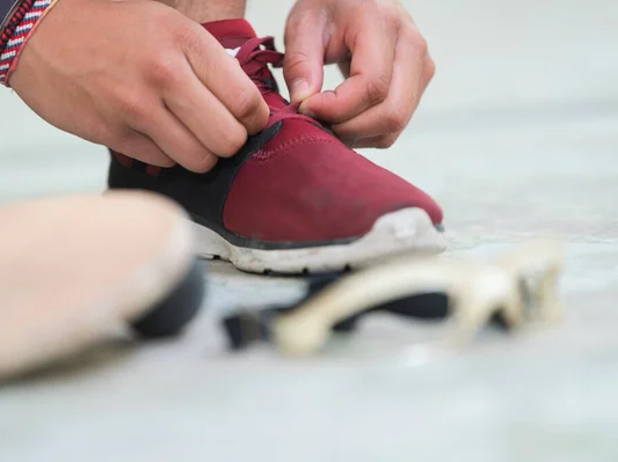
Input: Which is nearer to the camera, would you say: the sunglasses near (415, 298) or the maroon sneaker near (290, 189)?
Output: The sunglasses
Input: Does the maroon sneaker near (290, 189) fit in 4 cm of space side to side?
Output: No
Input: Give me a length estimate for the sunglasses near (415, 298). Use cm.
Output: 16 cm
